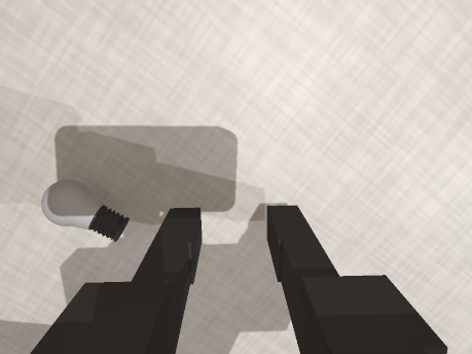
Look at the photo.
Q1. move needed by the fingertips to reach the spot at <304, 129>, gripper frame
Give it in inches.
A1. Right: 1.4 inches, up: 1.7 inches, forward: 0.6 inches.

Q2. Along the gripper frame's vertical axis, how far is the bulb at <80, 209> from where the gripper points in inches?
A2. Up: 0.4 inches.

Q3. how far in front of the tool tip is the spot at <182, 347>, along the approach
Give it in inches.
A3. 0.5 inches.

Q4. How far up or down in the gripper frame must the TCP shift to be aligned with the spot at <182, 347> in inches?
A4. Down: 3.3 inches.

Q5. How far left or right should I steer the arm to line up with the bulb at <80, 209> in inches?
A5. Left: 2.8 inches.

